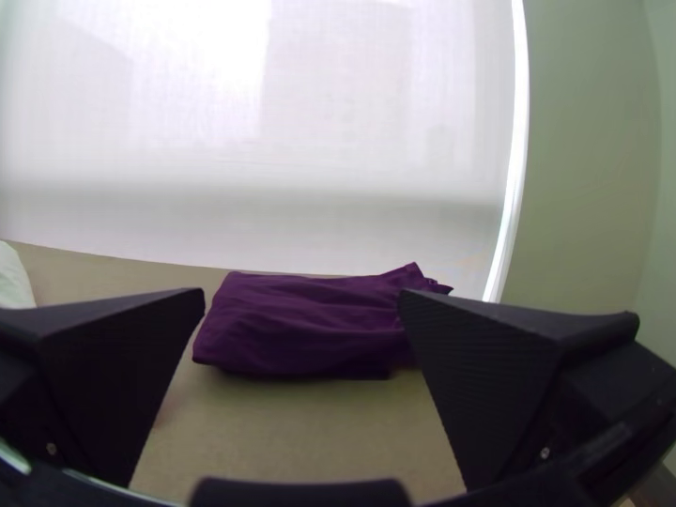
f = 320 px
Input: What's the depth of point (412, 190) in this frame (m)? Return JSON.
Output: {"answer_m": 0.665}
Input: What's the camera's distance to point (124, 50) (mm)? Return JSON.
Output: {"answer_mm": 455}
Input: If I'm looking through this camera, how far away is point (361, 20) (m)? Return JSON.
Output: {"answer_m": 0.529}
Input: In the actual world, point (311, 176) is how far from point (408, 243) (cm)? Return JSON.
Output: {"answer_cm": 25.9}
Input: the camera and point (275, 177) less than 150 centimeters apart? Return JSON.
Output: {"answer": true}
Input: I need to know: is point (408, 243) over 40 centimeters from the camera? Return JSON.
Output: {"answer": true}
